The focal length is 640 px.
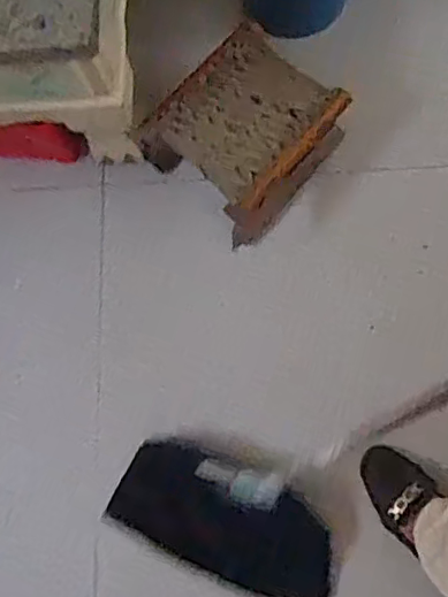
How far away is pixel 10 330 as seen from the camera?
1184mm

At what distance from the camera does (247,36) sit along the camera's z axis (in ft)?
3.16

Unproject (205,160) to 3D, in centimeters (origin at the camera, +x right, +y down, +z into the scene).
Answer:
(-2.8, -21.2, 96.1)

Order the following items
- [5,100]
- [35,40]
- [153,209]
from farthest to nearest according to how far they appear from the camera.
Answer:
[153,209]
[5,100]
[35,40]

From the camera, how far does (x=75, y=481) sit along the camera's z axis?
1172 mm

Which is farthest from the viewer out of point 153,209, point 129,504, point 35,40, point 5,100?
point 153,209

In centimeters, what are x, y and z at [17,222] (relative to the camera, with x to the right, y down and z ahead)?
(-36.7, -13.9, 114.9)

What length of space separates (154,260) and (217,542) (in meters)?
0.47

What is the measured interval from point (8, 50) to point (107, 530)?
0.78m

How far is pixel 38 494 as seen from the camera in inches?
45.91

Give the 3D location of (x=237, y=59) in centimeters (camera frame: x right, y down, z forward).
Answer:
(2.1, -37.5, 96.3)

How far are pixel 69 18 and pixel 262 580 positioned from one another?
2.691 feet

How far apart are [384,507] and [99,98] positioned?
0.71 metres

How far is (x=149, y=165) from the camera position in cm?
111.0

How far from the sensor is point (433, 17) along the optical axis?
120.6 centimetres

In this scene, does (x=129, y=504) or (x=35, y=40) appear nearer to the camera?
(x=35, y=40)

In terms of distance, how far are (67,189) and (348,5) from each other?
2.150 feet

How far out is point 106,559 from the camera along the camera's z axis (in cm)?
108.4

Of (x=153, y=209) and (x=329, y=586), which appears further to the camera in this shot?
(x=153, y=209)

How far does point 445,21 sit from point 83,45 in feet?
2.76

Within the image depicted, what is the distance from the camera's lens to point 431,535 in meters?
0.87

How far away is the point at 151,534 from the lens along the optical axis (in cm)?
100.4

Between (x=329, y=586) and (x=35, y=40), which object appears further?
(x=329, y=586)
